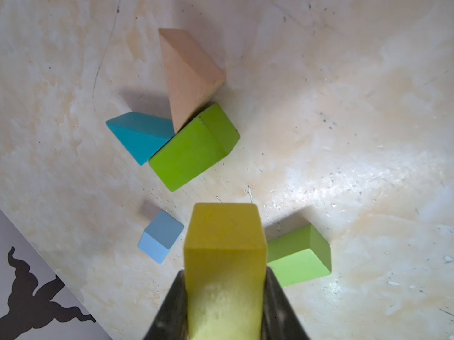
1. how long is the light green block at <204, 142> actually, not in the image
2.6 inches
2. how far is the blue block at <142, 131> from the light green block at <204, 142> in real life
2.0 inches
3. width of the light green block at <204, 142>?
1.2 inches
